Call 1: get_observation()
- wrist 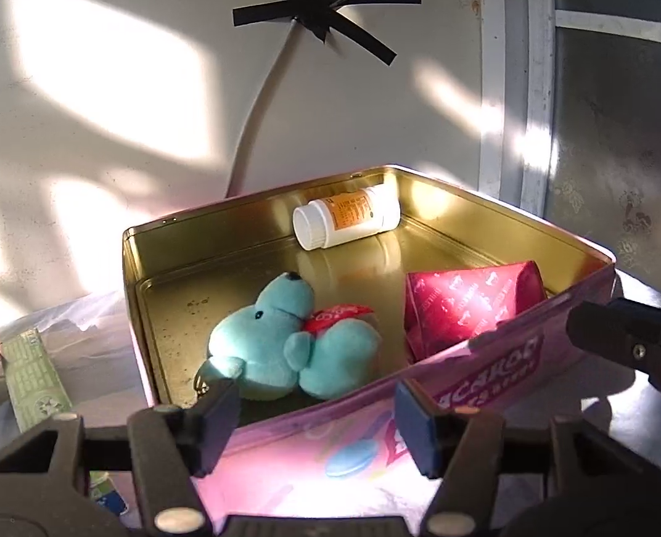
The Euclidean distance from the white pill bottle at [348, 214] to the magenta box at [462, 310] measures twenty centimetres.
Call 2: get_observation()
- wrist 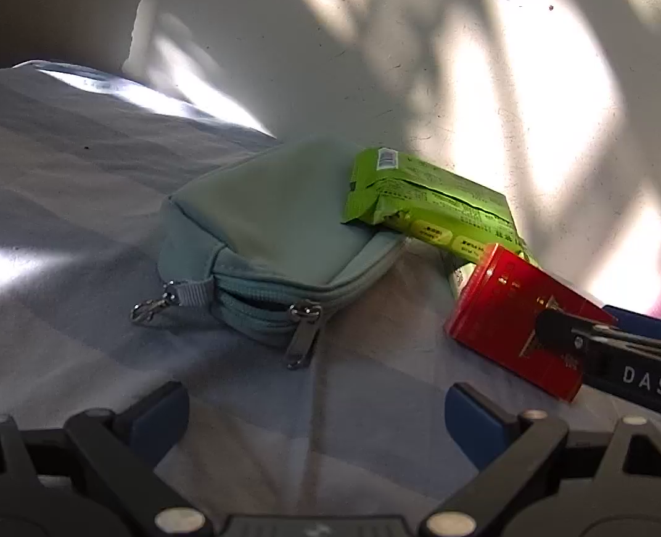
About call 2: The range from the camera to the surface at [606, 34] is thirty-one centimetres.
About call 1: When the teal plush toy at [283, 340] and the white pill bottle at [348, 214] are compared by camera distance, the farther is the white pill bottle.
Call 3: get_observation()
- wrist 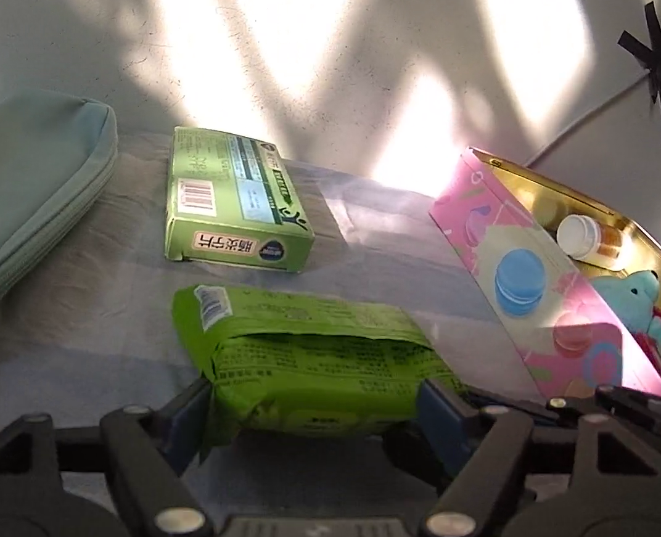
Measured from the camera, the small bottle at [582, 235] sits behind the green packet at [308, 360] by thirty-one centimetres.
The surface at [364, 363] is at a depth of fifteen centimetres.
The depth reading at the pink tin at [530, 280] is twenty-nine centimetres.
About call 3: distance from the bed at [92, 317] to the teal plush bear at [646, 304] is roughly thirty-nine centimetres
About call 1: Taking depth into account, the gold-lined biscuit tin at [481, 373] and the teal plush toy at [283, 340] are eleven centimetres apart.
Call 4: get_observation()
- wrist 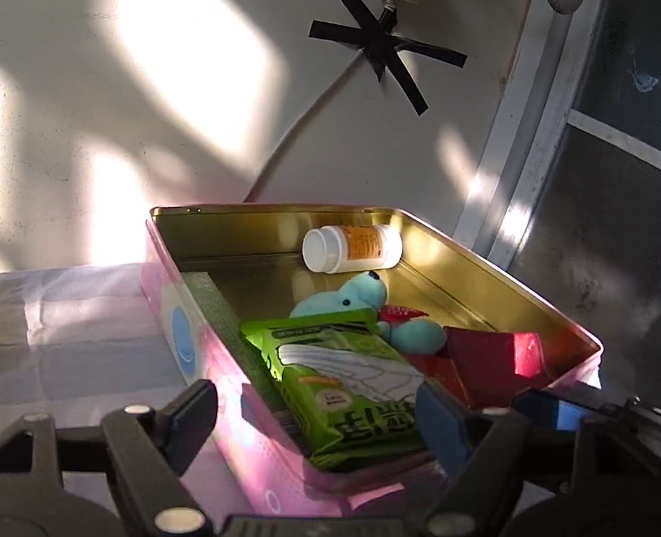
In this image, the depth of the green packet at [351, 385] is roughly twenty-two centimetres.
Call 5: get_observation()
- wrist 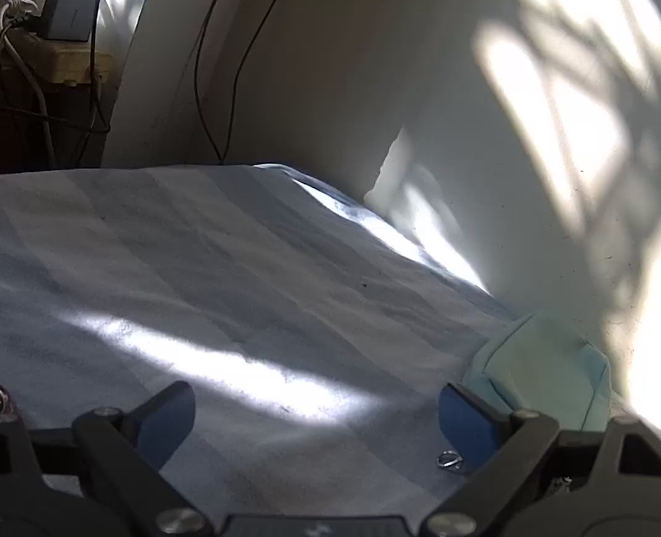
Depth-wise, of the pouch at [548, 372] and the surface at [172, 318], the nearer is the surface at [172, 318].
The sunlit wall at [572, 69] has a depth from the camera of thirty-seven centimetres.
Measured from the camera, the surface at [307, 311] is twenty-nine centimetres away.
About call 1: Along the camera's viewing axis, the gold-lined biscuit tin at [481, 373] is twenty-three centimetres out.
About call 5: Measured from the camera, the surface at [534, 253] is forty-four centimetres away.
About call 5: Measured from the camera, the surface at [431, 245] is forty-nine centimetres away.
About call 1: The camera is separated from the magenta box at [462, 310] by twenty-nine centimetres.
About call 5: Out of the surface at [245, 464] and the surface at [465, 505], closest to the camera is the surface at [465, 505].
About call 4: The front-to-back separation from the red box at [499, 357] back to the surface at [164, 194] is nine centimetres.
